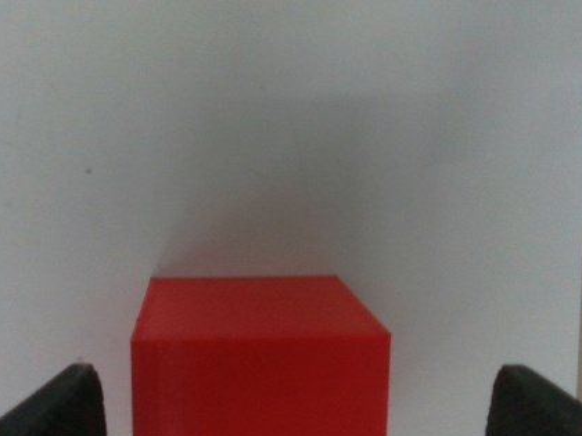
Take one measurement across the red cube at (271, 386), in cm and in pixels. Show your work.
Physical span ≈ 5.1 cm
Edges: (132, 386), (388, 386)
Span in pixels = 388 - 132 = 256 px
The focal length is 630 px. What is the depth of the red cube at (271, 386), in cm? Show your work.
Depth = focal length · physical span / span in pixels = 630 · 5.1 / 256 = 12.6 cm
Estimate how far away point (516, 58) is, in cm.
16.4
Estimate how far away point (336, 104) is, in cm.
16.1
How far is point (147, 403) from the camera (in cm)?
12.1
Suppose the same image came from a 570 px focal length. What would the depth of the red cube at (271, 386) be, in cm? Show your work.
Depth = focal length · physical span / span in pixels = 570 · 5.1 / 256 = 11.4 cm
